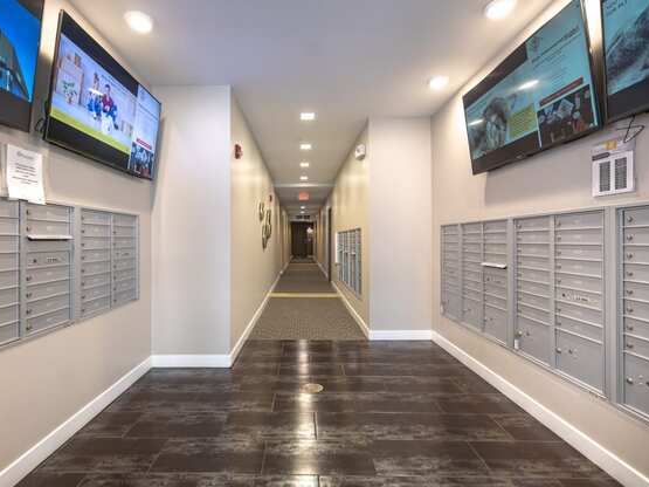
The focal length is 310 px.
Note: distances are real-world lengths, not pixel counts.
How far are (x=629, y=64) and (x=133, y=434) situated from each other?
335cm

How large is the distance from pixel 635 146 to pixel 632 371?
1.13m

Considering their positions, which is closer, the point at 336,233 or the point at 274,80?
the point at 274,80

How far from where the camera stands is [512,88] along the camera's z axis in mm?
2243

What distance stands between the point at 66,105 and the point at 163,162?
124 centimetres

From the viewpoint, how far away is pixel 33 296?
165 cm

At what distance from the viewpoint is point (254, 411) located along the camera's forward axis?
224 cm

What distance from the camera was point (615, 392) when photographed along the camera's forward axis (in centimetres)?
174

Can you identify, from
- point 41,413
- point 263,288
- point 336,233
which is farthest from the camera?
point 336,233

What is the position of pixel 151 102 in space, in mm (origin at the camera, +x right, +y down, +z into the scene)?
(-1506, -1220, 2604)

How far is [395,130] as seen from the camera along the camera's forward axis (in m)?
3.90

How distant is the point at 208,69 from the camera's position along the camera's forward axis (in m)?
2.71

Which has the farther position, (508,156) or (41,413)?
(508,156)

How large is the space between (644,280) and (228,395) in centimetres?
269

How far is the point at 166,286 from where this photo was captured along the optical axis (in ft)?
9.83

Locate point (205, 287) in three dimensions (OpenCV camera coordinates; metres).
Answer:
(-1.19, 0.43, 3.01)

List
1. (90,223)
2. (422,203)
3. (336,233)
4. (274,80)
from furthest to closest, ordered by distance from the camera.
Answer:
1. (336,233)
2. (422,203)
3. (274,80)
4. (90,223)

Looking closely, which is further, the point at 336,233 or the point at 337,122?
the point at 336,233

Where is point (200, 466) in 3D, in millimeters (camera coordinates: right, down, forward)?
(-696, 1243, 1693)

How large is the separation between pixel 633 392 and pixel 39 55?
11.8ft

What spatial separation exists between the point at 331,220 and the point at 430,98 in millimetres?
5472

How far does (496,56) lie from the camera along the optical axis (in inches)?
105

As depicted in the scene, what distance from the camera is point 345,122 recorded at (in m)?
4.03
